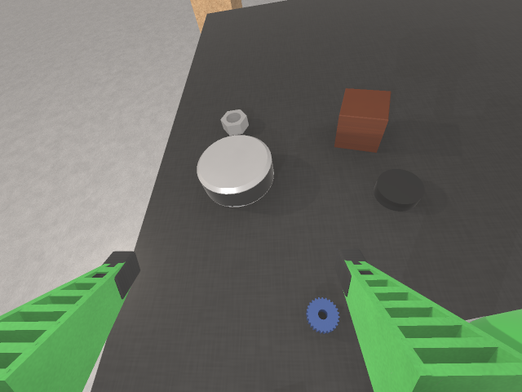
The distance from the fingertips to the gear is 125 mm.
For the fingers to line up with the can, the hand should shift 15 mm to the left.
To point right at the cube, I need to shift 119 mm to the right and 30 mm up.
The in-plane displacement between the gripper axis and the nut amounts to 23 mm to the left and 9 mm up.
To point right at the point at (397, 117), I need to shift 190 mm to the right and 23 mm up.
Right now, the point at (510, 229) is 262 mm from the gripper tips.
As shown by the wrist cam, the gripper reaches the point at (311, 375) in aim by moving down.
Relative to the gripper, the point at (311, 375) is on the right.
